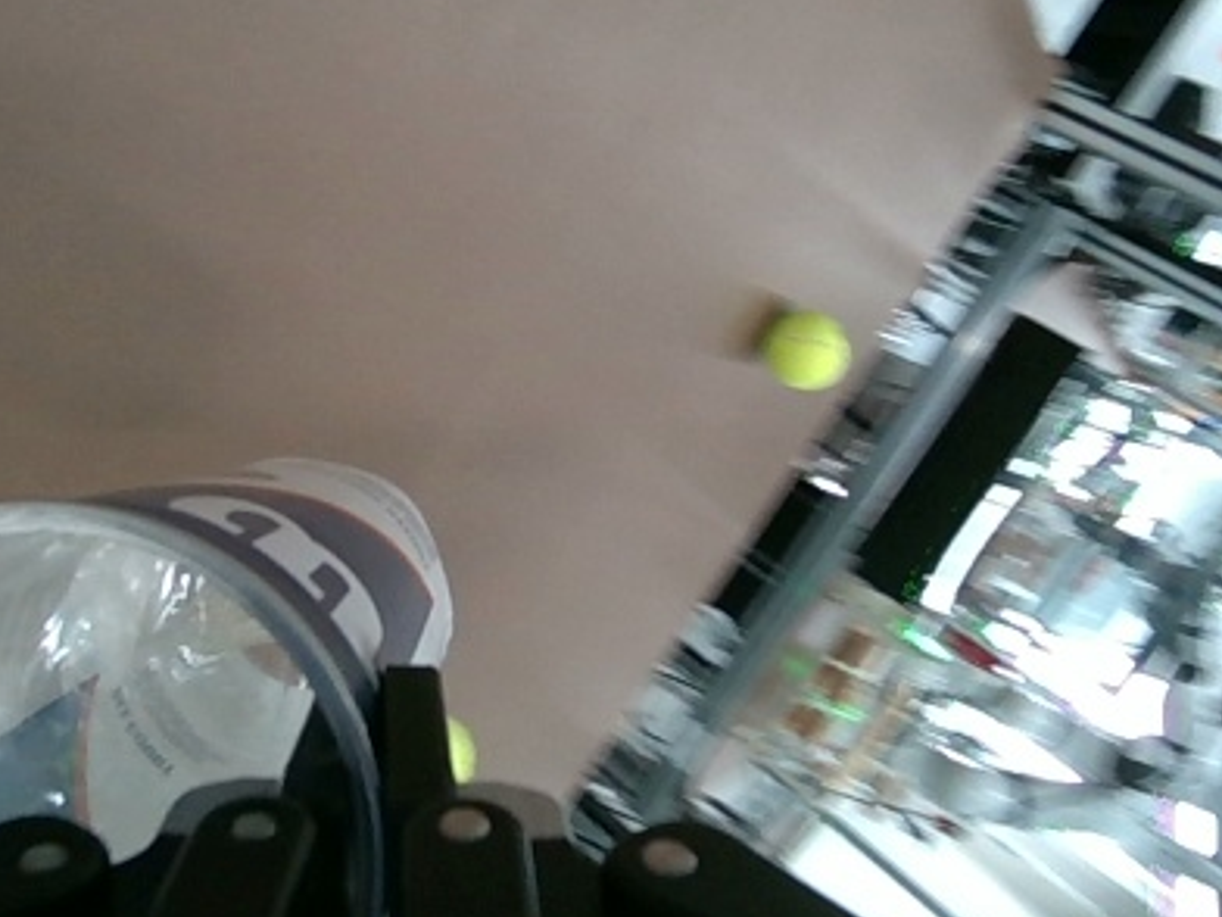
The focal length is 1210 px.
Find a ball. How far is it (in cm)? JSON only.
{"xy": [805, 350], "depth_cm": 100.5}
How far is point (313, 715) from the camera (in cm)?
14.9
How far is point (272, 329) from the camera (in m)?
0.53
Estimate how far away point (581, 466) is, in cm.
88.8
